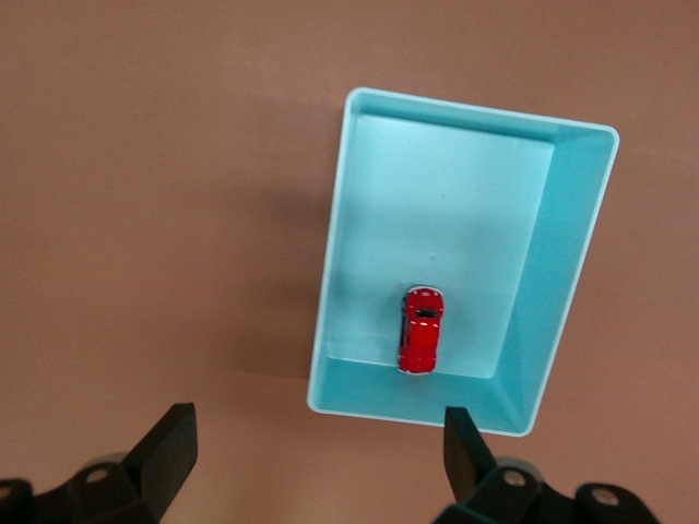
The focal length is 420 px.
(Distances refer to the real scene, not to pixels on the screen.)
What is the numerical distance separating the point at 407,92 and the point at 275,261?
0.240m

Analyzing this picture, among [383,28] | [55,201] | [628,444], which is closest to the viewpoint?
[383,28]

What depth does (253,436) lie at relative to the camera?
1.857 ft

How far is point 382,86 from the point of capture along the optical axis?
449 millimetres

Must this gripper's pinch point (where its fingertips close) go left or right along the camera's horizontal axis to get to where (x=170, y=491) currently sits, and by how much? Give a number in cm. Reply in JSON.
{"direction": "left", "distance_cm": 4.5}

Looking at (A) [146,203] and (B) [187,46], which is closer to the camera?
(B) [187,46]

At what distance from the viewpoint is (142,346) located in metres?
0.532

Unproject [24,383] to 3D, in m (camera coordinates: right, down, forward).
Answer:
(-0.428, 0.157, 0.547)

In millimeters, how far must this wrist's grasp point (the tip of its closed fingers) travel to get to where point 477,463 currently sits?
67

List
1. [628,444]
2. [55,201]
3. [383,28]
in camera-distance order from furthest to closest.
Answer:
[628,444], [55,201], [383,28]

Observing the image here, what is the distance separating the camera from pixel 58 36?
43.8 cm

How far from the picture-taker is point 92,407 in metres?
0.556

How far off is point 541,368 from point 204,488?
479 millimetres

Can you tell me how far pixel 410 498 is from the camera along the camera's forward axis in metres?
0.592

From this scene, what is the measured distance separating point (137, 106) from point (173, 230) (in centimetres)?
14.0

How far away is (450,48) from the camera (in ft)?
1.439

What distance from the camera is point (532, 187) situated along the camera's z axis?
0.474 metres

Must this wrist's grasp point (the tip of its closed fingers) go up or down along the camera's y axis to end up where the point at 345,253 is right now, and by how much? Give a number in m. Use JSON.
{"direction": "up", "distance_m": 0.071}

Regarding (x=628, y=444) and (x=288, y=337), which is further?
(x=628, y=444)

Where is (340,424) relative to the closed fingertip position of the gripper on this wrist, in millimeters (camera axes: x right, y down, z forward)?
(-5, 153, 396)

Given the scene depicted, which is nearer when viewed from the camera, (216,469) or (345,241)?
(345,241)

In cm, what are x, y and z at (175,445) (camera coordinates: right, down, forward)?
(-5.6, 5.7, 13.2)

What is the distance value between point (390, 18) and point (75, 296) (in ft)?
1.594

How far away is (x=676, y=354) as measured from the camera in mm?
531

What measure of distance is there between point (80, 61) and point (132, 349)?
0.336 metres

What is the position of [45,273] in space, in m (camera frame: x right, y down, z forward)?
(-0.371, 0.012, 0.506)

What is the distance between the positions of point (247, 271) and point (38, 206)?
0.251 meters
